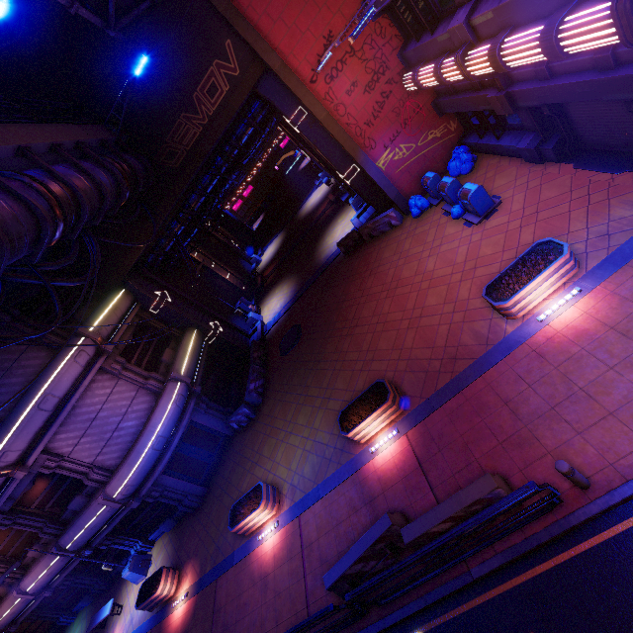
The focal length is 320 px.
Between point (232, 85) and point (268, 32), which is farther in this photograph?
point (232, 85)

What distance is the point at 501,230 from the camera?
11062mm

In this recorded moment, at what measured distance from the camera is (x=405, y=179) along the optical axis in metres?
15.8

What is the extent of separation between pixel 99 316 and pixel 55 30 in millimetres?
12058

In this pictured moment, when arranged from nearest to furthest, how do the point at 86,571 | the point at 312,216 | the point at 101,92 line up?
1. the point at 101,92
2. the point at 86,571
3. the point at 312,216

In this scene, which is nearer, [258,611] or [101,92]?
[258,611]

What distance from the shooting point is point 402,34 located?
12789mm

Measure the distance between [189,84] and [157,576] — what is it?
73.2 ft

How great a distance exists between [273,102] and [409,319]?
1215 centimetres

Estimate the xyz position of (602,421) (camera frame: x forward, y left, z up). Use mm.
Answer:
(6336, -5732, -2109)

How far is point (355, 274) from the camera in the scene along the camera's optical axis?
1741 centimetres

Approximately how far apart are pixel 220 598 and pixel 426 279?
14484 mm

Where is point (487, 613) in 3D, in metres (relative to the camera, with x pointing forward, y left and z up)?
(6.25, -3.37, -5.87)

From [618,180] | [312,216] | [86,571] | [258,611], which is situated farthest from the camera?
[312,216]

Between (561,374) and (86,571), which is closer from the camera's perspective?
(561,374)

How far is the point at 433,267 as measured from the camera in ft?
41.9

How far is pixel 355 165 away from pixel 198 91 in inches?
323

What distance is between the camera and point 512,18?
7715mm

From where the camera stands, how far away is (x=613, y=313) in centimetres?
720

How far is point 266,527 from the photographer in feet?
39.2

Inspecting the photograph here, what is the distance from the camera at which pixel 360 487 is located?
32.2 ft

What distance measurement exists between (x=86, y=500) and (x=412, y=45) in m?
24.7

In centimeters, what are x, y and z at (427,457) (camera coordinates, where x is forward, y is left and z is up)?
(868, -305, -387)
